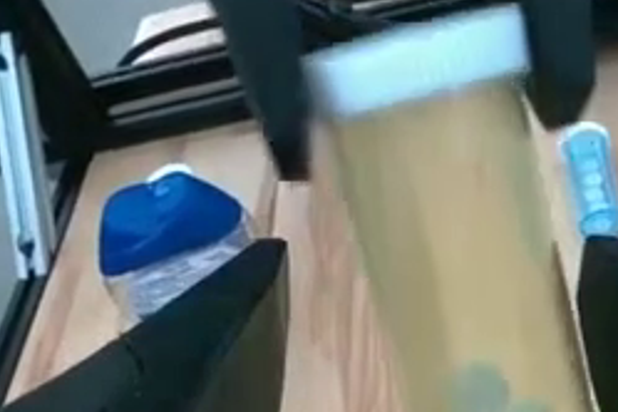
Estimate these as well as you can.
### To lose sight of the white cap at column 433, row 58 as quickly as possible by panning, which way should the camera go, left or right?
left

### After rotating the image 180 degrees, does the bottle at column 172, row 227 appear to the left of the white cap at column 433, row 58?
no

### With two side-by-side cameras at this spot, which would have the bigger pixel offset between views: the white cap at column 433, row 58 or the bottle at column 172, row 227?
the white cap

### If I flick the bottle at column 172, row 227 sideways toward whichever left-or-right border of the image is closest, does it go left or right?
left

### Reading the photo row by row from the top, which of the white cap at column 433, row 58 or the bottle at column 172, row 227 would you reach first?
the white cap

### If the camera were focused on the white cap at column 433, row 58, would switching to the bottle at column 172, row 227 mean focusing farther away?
yes

